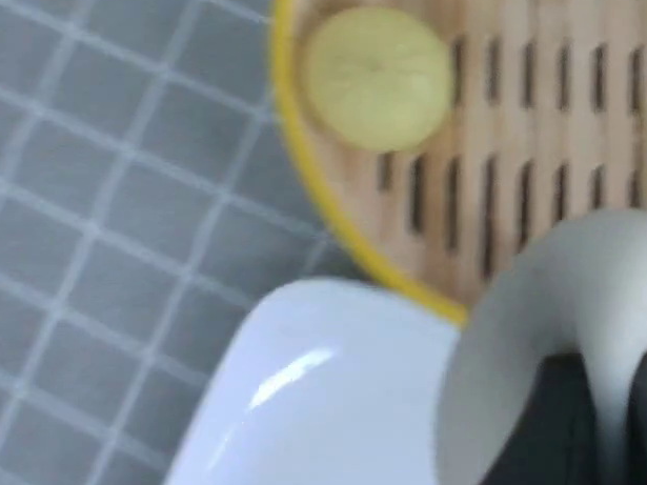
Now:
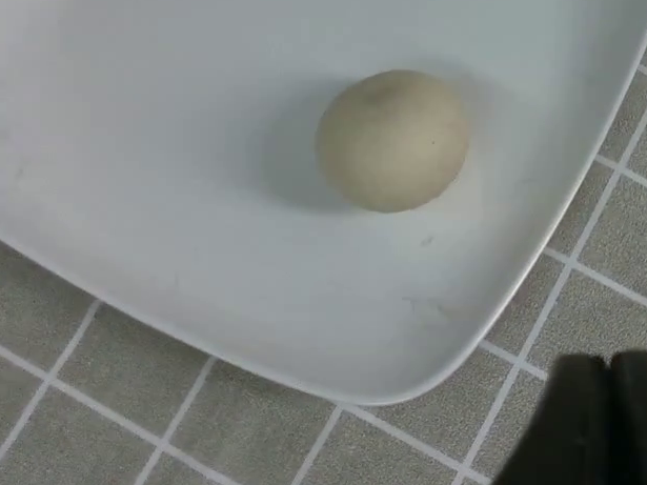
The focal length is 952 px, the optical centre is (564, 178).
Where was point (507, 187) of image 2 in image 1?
out of view
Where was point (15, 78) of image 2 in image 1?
out of view
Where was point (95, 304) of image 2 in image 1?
out of view
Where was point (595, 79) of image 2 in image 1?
out of view
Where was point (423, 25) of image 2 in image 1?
out of view
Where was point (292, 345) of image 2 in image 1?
out of view
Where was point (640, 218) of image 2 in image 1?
out of view
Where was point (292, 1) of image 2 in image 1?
out of view
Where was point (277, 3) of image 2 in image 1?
out of view
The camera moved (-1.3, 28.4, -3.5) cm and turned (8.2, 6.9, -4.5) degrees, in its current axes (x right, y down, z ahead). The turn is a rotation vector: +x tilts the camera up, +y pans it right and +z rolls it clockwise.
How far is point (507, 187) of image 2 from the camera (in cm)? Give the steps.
In image 1: out of view, so can't triangulate
Depth by eye ≈ 34.7 cm
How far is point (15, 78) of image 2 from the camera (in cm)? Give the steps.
In image 1: out of view, so can't triangulate
Depth by eye ≈ 36.2 cm
